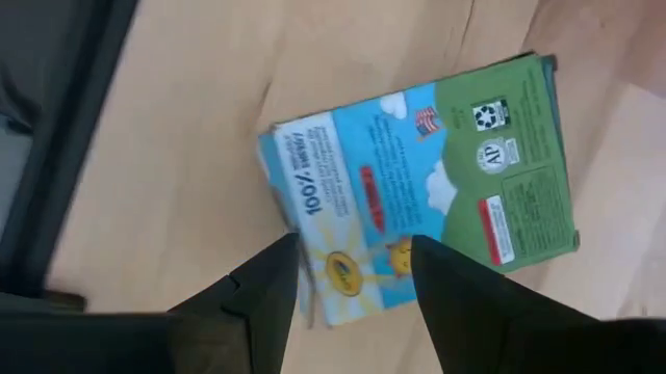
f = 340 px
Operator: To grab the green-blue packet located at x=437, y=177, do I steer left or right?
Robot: Confirmed: right.
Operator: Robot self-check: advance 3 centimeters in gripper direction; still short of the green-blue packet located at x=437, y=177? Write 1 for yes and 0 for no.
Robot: 0
